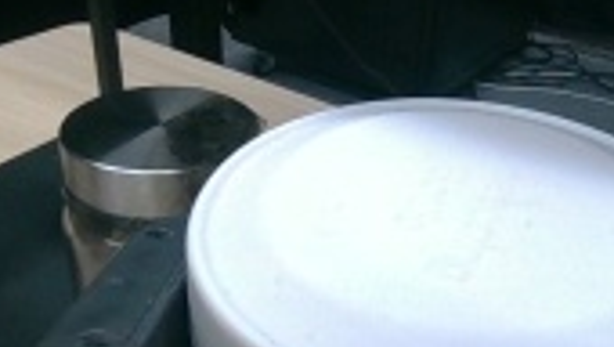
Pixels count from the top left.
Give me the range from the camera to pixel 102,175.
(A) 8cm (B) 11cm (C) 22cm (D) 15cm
C

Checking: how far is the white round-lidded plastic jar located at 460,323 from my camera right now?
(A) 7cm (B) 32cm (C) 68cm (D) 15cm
A

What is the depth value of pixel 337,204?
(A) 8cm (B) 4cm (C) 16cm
A

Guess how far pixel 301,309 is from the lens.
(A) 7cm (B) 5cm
A

